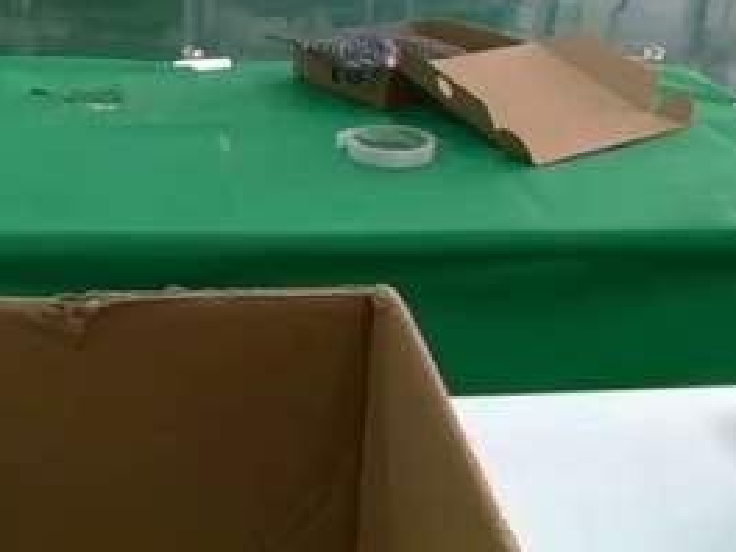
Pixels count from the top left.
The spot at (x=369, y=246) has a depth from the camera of 0.903 meters.
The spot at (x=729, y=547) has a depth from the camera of 0.542 meters.
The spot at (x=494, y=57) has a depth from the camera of 1.233 meters.
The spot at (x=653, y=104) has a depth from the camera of 1.235 meters.
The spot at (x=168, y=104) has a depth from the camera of 1.202 meters.
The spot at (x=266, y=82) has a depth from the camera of 1.303 meters.
